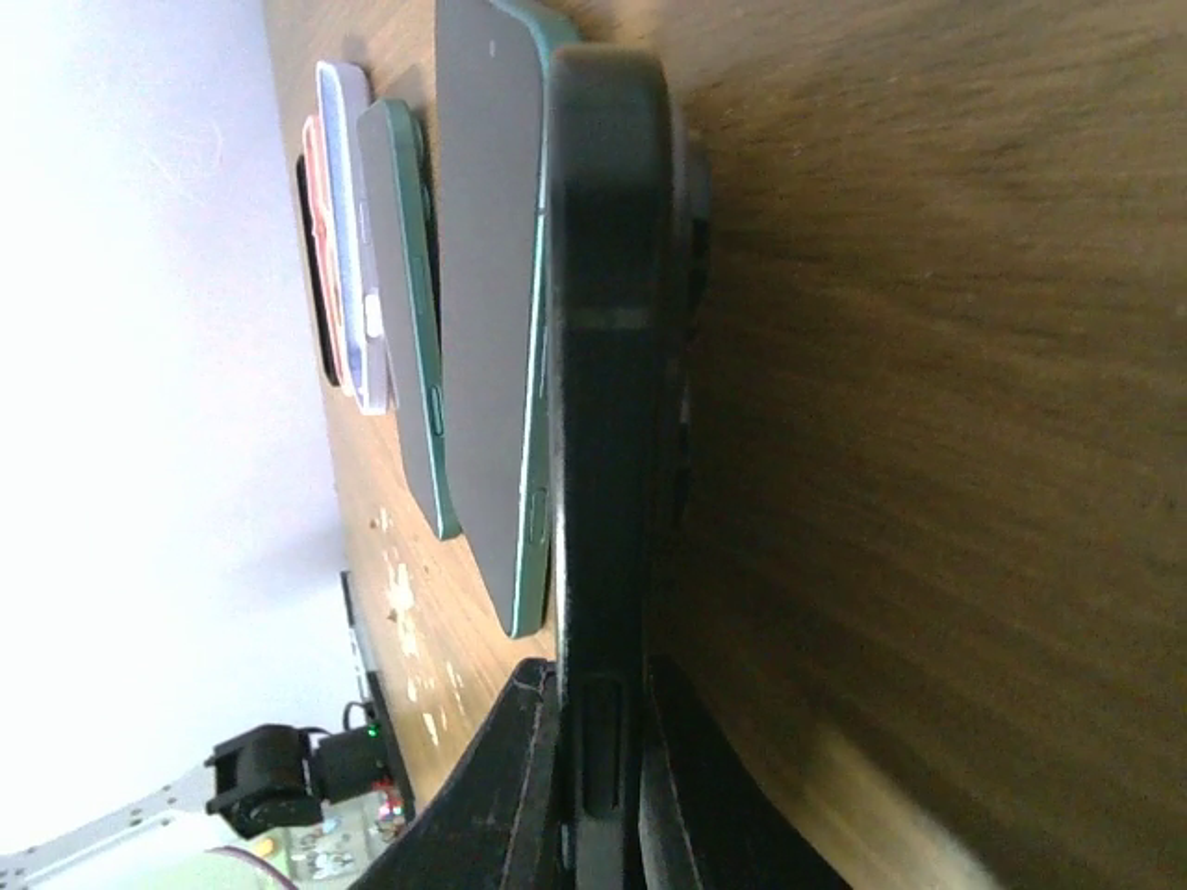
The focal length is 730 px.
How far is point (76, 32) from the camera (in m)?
0.695
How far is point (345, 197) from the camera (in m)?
0.342
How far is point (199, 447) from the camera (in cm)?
84.2
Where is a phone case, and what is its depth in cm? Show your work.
Location: (344, 91)
Endpoints: (341, 64), (368, 413)
Size in pixels = √((368 - 341)² + (413 - 64)²) = 350 px
Actual size ≈ 14.6 cm
Depth = focal length · actual size / size in pixels = 730 · 14.6 / 350 = 30.5 cm
